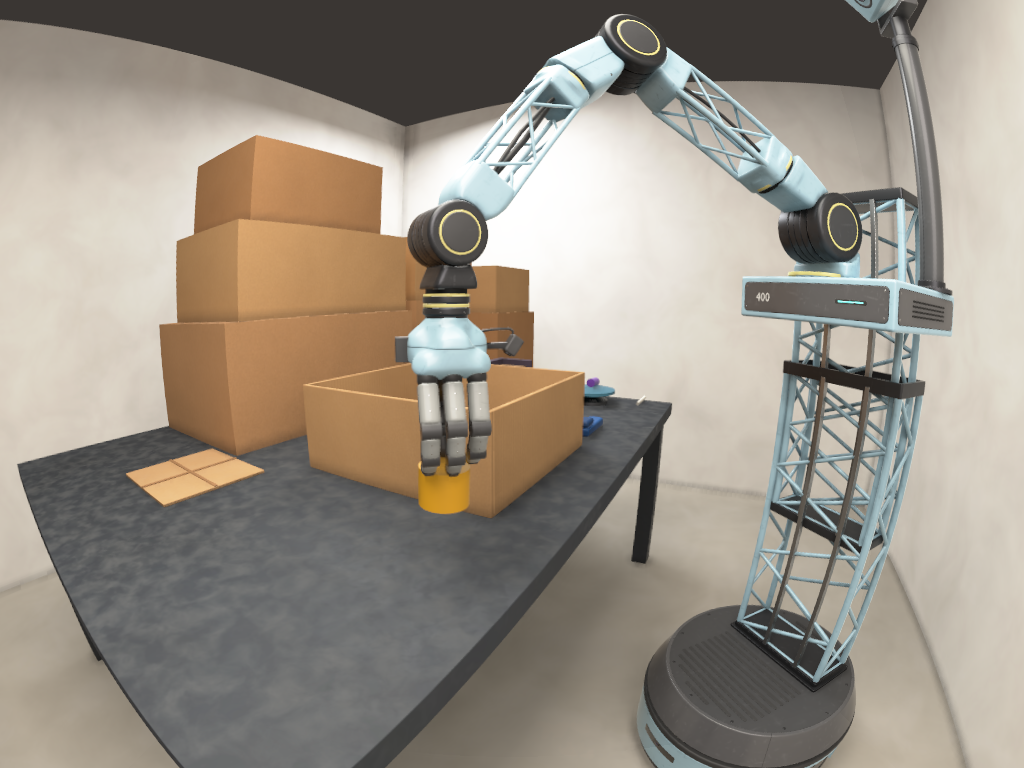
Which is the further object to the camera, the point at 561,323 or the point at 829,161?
the point at 561,323

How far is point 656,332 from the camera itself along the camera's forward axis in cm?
287.7

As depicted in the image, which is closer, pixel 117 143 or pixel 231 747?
pixel 231 747

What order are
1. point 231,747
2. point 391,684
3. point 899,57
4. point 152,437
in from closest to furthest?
1. point 231,747
2. point 391,684
3. point 899,57
4. point 152,437

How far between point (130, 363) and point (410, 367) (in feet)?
5.34

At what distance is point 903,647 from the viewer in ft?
3.82

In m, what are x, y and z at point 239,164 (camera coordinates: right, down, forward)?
(-0.863, -0.695, 1.220)

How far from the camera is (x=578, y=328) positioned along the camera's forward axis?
311.1 centimetres

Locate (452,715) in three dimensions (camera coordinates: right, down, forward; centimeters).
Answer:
(-17.6, 98.3, 116.3)

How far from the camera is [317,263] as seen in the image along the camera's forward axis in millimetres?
1448

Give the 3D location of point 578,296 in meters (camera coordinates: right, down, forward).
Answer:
(0.439, -0.577, 3.075)

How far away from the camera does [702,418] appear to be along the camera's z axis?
2.82m

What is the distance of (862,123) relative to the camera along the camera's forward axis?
2022 millimetres

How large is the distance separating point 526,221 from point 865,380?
2.70 metres

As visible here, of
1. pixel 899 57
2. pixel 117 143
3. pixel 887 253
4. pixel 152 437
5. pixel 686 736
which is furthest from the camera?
pixel 887 253

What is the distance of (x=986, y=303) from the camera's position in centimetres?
107.9

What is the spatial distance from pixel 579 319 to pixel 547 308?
240 mm

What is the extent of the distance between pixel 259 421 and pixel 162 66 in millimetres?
2145

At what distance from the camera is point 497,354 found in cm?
216.3

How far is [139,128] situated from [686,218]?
3.15 m

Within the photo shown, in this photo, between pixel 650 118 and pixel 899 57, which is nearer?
pixel 899 57

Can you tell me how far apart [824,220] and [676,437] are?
2367 millimetres

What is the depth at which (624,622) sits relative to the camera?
1615 millimetres
